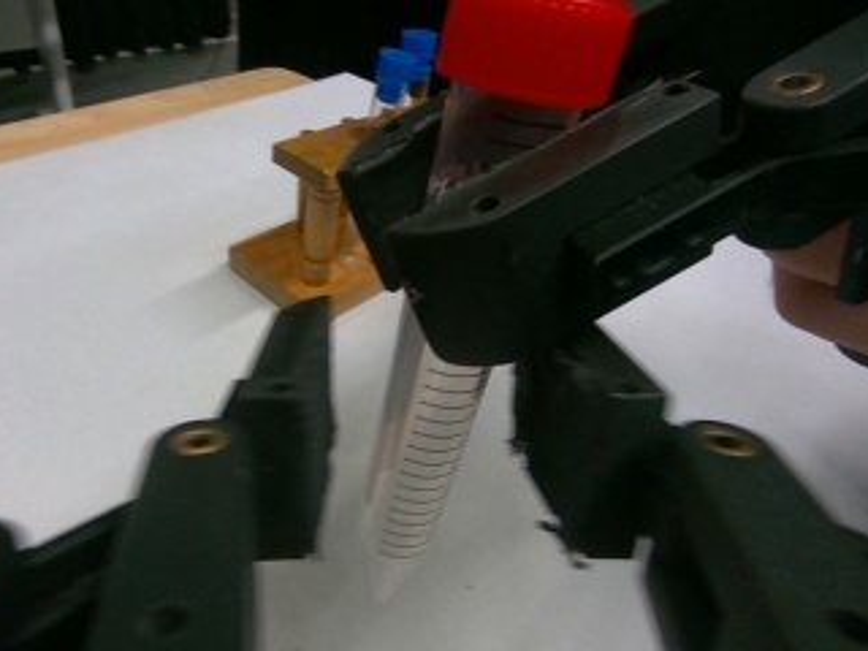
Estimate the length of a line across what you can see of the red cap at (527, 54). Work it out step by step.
Real size ~ 1.9 cm
Opposite edges: (440, 54), (622, 54)
Size in the image = 622 - 440 = 182 px
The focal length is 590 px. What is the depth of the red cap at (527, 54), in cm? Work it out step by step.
Depth = focal length * real size / size in the image = 590 * 1.9 / 182 = 6.2 cm
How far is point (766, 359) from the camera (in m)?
0.332
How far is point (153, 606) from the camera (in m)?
0.055
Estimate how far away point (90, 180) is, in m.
0.375
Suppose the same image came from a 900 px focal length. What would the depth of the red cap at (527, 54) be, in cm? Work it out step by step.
Depth = focal length * real size / size in the image = 900 * 1.9 / 182 = 9.4 cm
